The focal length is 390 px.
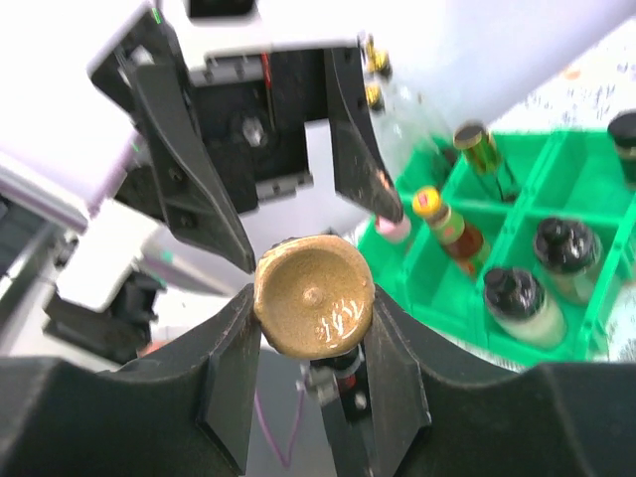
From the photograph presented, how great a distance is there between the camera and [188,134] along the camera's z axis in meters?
0.203

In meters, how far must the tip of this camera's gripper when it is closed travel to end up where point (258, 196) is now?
0.133

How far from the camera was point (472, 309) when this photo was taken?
1.548 feet

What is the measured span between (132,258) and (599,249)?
485 millimetres

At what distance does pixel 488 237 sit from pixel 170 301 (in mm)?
452

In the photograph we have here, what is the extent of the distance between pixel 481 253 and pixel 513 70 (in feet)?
1.386

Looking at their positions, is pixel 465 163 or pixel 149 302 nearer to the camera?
pixel 149 302

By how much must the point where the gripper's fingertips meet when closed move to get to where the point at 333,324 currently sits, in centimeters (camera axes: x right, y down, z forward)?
(0.6, 0.5, -3.3)

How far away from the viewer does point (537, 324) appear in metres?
0.415

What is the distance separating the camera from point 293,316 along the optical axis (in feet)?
0.384

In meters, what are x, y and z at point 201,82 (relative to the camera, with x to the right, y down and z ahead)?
(-0.069, -0.094, 0.227)

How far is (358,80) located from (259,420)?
24.64 inches

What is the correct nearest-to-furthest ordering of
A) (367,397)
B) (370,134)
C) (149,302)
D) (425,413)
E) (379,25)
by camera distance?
(425,413) < (370,134) < (149,302) < (367,397) < (379,25)

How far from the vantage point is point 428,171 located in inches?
28.09

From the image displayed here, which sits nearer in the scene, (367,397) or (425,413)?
(425,413)

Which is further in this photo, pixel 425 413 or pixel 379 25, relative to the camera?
pixel 379 25

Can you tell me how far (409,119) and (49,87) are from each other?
55.6 centimetres

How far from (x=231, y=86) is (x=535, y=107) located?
634 millimetres

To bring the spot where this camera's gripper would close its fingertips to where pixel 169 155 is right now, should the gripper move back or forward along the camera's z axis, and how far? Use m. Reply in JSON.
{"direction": "forward", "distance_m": 0.067}

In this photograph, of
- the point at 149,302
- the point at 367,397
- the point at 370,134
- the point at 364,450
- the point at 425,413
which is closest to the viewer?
the point at 425,413

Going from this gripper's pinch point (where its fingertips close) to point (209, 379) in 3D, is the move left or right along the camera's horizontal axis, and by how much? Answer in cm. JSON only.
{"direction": "left", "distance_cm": 1.8}

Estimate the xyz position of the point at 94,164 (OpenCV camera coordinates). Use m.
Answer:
(-0.396, -0.139, 0.685)

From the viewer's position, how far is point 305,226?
2.780 feet

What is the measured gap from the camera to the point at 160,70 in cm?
20.0

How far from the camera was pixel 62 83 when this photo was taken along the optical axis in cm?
59.7

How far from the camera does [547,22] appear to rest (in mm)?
667

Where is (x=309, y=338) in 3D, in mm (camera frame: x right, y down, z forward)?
(-3, 28, 115)
